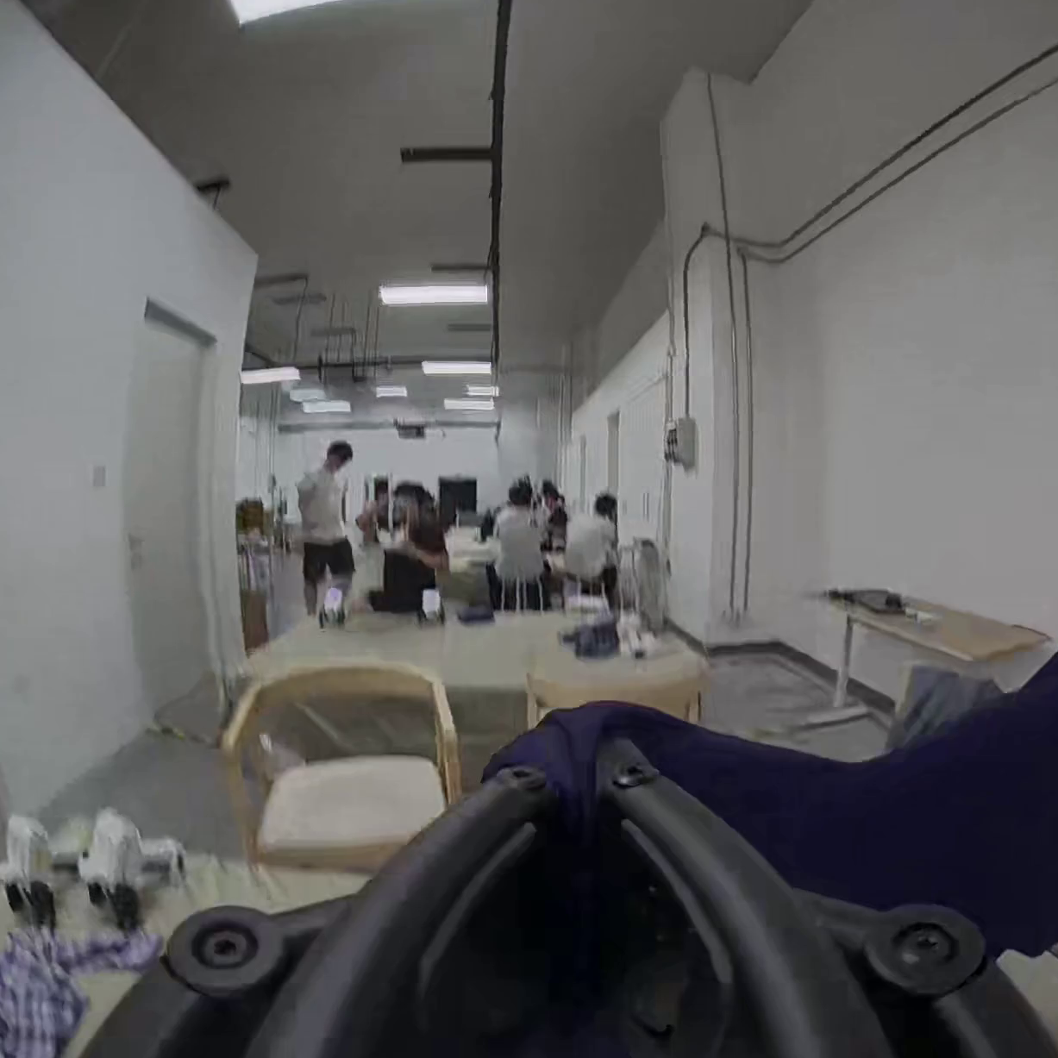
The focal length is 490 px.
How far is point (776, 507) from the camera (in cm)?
357.7
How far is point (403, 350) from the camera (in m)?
6.999
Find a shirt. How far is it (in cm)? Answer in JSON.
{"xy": [592, 539], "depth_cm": 456.5}
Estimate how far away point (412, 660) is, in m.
2.009
